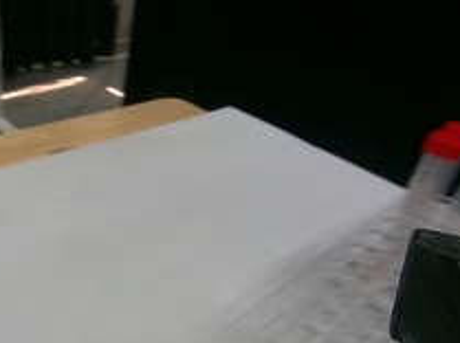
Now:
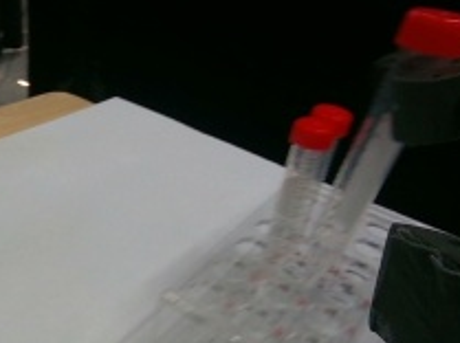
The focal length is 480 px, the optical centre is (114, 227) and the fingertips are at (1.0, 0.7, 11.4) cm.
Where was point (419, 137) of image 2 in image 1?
out of view
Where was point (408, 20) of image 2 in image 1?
out of view
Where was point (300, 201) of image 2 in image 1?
[424, 207]
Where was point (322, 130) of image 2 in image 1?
[456, 143]
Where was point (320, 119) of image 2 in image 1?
[453, 133]
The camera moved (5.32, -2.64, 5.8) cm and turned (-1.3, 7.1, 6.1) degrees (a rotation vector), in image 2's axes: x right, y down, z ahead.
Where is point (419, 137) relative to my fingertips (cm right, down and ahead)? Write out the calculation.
In image 1: out of view, so can't triangulate
Estimated depth ~ 16.1 cm
Right of the camera = (x - centre x) * depth / focal length = (419 - 114) * 16.1 / 480 = 10.2 cm
Down from the camera = (y - centre y) * depth / focal length = (137 - 227) * 16.1 / 480 = -3.0 cm
Offset = (right, down, depth) - fingertips = (10.2, -3.0, 16.1) - (1.0, 0.7, 11.4) = (9.2, -3.7, 4.7) cm
Between the fingers? no
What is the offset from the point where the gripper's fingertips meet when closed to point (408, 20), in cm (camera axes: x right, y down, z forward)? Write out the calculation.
In image 1: out of view, so can't triangulate
Estimated depth ~ 15.4 cm
Right of the camera = (x - centre x) * depth / focal length = (408 - 114) * 15.4 / 480 = 9.4 cm
Down from the camera = (y - centre y) * depth / focal length = (20 - 227) * 15.4 / 480 = -6.6 cm
Offset = (right, down, depth) - fingertips = (9.4, -6.6, 15.4) - (1.0, 0.7, 11.4) = (8.4, -7.3, 4.0) cm
Between the fingers? no
